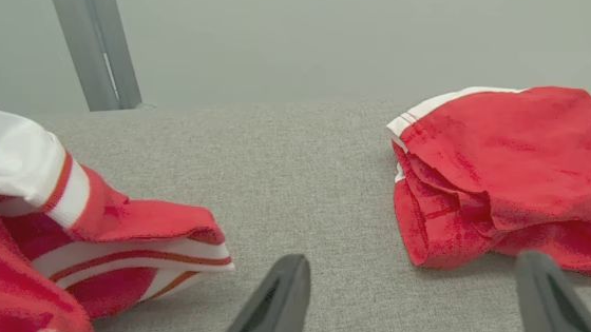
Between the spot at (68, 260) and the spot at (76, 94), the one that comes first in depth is the spot at (68, 260).
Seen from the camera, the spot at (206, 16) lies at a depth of 0.738 m.
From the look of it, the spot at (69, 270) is 0.223 m from the camera.
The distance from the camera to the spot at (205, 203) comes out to 0.335 m.
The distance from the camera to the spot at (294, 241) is 0.299 m.
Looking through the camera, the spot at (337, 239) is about 0.299 m away.
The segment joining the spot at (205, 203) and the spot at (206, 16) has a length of 0.463 m.
